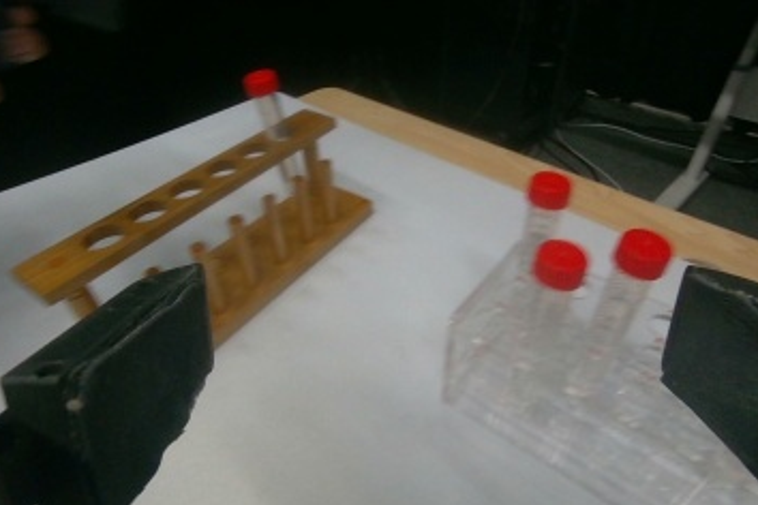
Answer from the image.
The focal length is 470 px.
Find the true width of the smooth red plastic cap @ x=549, y=187.
a: 1.9 cm
b: 3.7 cm
a
Let me know the depth of the smooth red plastic cap @ x=549, y=187.
a: 22.1 cm
b: 14.1 cm
c: 34.7 cm
d: 54.4 cm
a
